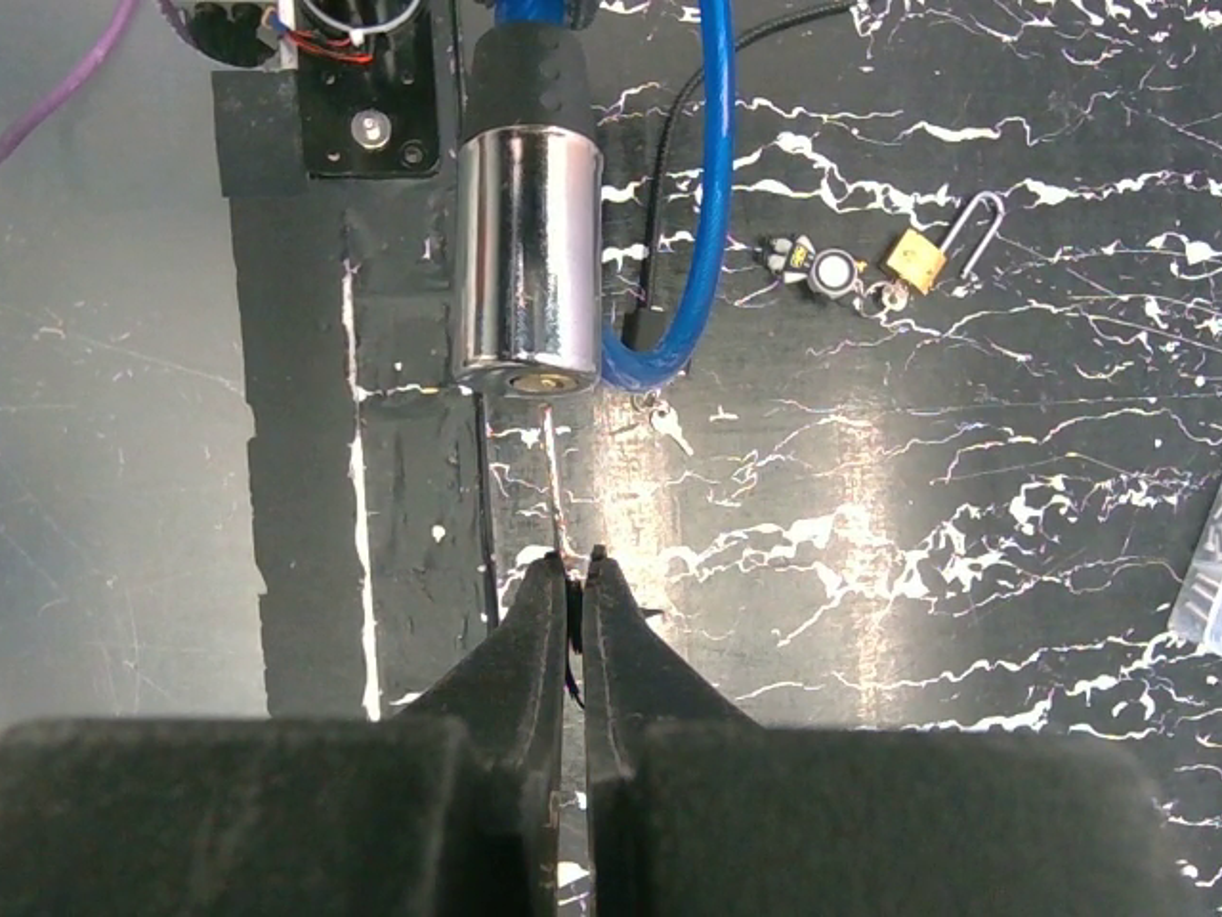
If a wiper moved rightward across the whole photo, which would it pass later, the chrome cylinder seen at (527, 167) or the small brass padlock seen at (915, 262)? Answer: the small brass padlock
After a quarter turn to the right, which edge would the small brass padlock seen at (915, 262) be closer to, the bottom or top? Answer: bottom
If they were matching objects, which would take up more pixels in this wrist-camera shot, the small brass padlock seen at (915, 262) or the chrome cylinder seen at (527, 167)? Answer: the chrome cylinder
